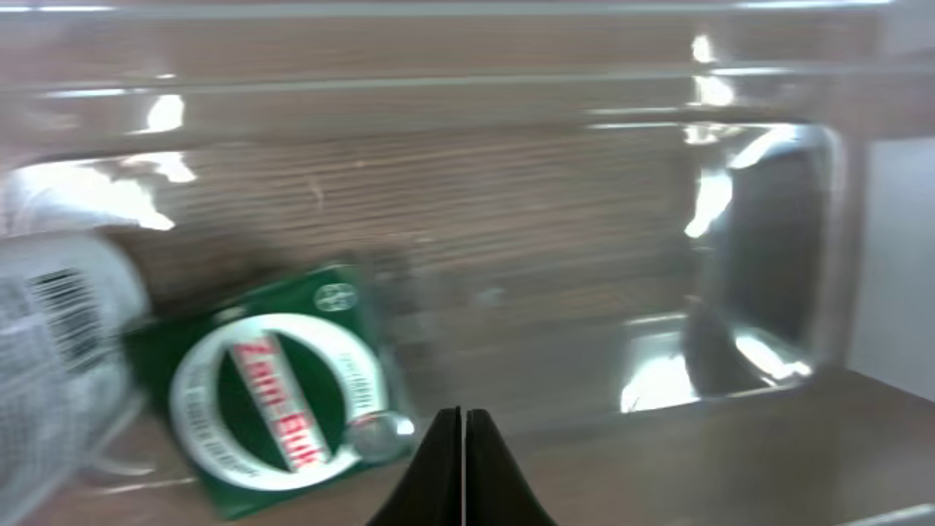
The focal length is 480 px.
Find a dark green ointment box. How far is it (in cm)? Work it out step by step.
Location: (260, 371)
Opposite edges: (173, 428), (377, 354)
Apparent size = sqrt((377 - 173)**2 + (428 - 354)**2) = 217 px
Physical size ~ 5.8 cm
Depth = focal length * physical size / apparent size = 480 * 5.8 / 217 = 12.8 cm
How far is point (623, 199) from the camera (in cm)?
17.1
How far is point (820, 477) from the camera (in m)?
0.211
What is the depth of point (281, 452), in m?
0.133
